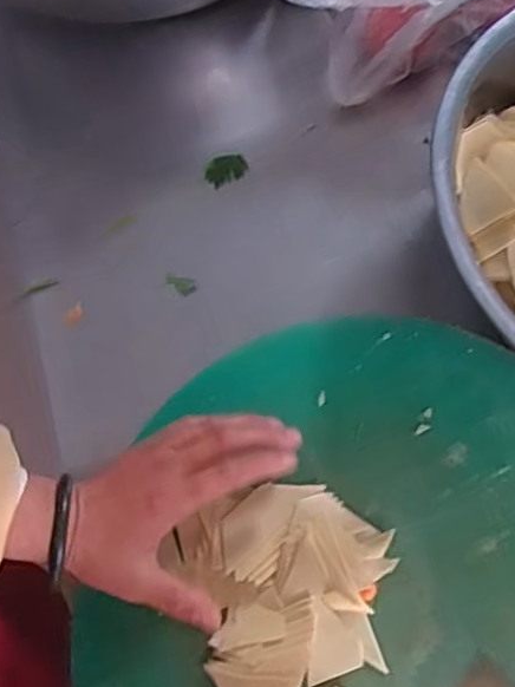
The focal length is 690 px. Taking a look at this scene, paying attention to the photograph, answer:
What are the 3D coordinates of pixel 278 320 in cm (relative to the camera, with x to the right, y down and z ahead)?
(1.9, -2.2, 60.1)

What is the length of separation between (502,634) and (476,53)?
0.420 m

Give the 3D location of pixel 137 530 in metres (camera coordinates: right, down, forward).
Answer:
(-0.074, 0.115, 0.463)

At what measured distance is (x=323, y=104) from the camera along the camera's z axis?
2.091 feet

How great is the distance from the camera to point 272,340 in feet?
1.812

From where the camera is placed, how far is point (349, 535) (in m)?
0.504

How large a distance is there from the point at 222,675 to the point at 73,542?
0.426 feet

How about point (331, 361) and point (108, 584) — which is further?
point (331, 361)

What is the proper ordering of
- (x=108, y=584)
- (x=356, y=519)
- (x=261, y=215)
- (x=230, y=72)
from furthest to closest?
(x=230, y=72), (x=261, y=215), (x=356, y=519), (x=108, y=584)

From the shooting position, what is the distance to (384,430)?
53.0 centimetres

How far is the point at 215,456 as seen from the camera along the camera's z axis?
48.2 cm

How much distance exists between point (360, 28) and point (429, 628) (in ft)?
1.578

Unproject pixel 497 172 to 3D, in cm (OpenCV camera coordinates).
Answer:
(18.6, -13.2, 50.9)

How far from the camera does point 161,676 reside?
50.6 centimetres

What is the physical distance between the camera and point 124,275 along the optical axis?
0.612 meters

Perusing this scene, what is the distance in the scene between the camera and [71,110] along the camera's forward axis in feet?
2.457

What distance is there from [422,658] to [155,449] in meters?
0.226

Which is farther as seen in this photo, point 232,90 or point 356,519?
point 232,90

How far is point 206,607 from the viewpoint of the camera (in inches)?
17.52

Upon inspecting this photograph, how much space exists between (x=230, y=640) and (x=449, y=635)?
0.146 metres

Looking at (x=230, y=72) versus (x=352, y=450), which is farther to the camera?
(x=230, y=72)

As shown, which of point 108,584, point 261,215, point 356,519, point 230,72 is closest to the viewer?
point 108,584

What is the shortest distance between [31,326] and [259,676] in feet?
1.093
